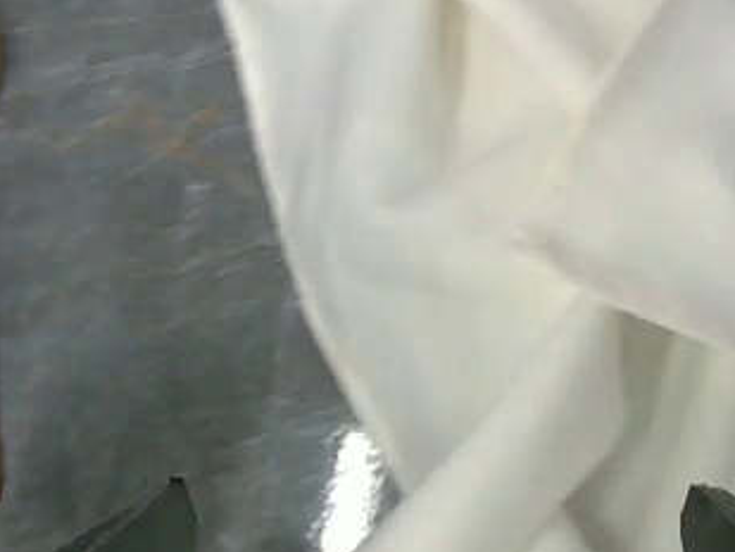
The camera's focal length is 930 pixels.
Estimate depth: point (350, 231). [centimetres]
32.5 cm

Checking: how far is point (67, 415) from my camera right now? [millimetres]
365 mm

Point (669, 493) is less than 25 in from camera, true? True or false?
true

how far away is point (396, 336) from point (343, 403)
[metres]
0.033 m

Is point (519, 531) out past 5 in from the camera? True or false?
true

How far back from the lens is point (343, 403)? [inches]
13.1 in

